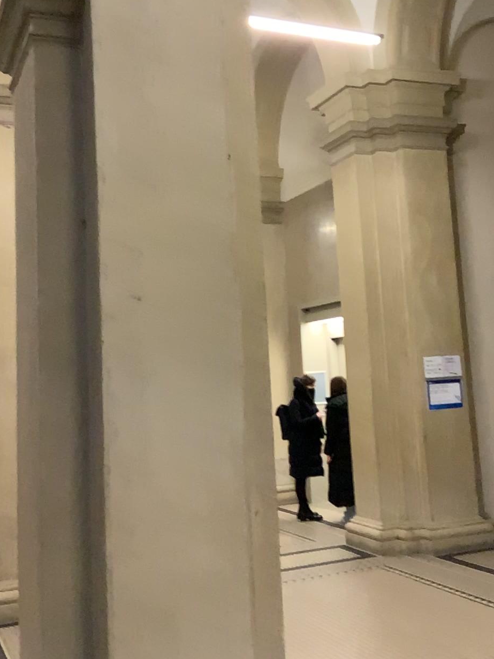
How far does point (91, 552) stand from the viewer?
9.88ft

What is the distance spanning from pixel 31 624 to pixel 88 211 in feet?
4.82

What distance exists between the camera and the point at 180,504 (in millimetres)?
3086

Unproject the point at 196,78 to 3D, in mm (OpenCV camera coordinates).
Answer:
(-196, -961, 3217)

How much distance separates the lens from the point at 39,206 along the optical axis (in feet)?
10.7

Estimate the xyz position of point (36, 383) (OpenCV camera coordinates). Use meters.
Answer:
(-0.78, 0.20, 3.22)

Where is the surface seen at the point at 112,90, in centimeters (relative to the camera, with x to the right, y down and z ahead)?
(-50, -88, 310)

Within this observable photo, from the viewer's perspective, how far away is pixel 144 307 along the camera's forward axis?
307 centimetres

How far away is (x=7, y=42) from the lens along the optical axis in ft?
11.2

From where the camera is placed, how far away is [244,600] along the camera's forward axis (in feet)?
10.4

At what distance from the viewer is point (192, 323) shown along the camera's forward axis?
3.15 metres

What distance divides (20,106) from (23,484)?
1.49m

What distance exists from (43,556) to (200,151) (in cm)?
157

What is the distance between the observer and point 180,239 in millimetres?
3141

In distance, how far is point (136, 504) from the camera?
3019 millimetres
